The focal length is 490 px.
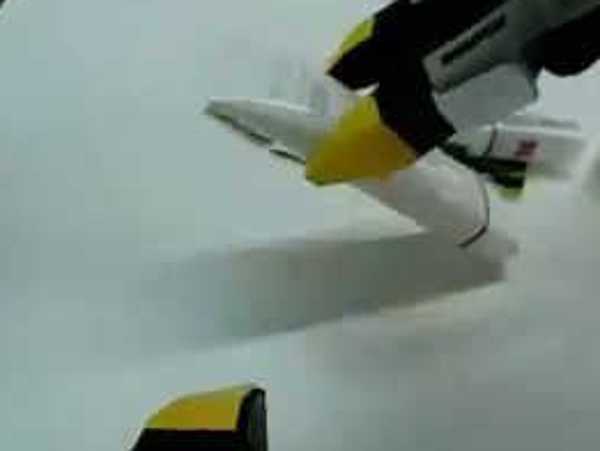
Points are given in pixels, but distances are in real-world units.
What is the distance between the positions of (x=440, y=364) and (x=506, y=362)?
3.4 centimetres

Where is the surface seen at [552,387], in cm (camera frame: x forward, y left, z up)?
(20.5, -11.7, -8.3)

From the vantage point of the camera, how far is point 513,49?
0.135m

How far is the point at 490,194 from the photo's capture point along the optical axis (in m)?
0.308

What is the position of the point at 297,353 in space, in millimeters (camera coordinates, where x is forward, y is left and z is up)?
(219, 4, -57)

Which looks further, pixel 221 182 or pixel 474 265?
pixel 221 182

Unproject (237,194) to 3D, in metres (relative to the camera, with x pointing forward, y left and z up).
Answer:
(0.289, 0.038, 0.017)

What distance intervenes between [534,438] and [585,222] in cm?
17.7

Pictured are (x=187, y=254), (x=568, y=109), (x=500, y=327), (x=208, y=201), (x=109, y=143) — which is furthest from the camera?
(x=568, y=109)

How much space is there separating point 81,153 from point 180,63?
0.428 feet

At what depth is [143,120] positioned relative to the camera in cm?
33.0

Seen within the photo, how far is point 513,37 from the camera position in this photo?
13.5 centimetres

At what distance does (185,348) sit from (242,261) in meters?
0.059

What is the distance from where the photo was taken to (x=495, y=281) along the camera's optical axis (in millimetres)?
255

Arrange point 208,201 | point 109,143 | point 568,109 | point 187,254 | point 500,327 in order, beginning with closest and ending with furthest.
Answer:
point 500,327 < point 187,254 < point 208,201 < point 109,143 < point 568,109

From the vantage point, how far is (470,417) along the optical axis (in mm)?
197

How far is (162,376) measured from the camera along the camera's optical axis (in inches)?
8.09

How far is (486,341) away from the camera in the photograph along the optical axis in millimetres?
227

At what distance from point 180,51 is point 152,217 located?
0.644 feet

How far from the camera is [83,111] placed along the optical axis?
1.085 feet

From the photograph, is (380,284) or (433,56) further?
(380,284)

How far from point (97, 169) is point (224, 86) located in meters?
0.126

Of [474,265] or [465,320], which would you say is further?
[474,265]
